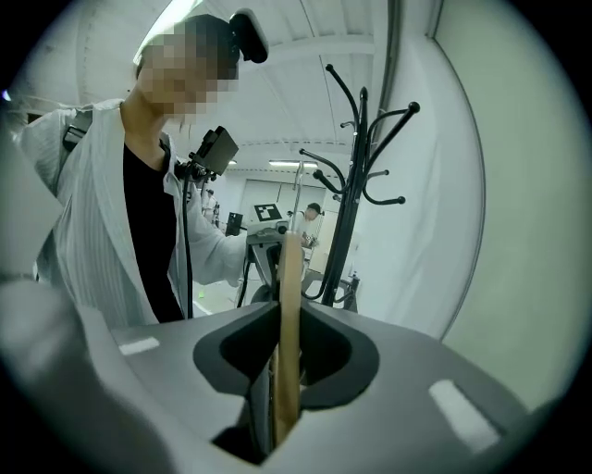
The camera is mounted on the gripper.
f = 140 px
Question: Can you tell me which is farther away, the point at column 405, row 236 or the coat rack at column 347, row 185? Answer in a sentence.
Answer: Between the point at column 405, row 236 and the coat rack at column 347, row 185, the object deeper in the scene is the point at column 405, row 236.

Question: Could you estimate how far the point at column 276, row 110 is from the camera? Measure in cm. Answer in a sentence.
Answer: The point at column 276, row 110 lies at roughly 186 centimeters from the camera.

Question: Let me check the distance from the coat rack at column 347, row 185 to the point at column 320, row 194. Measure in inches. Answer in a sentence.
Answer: The segment joining the coat rack at column 347, row 185 and the point at column 320, row 194 has a length of 179 inches.

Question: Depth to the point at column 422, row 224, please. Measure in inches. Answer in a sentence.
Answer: The depth of the point at column 422, row 224 is 16 inches.

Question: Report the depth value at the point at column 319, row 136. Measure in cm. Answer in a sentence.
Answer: Measured from the camera, the point at column 319, row 136 is 241 centimeters away.

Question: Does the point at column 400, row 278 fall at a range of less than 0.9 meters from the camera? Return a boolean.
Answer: True

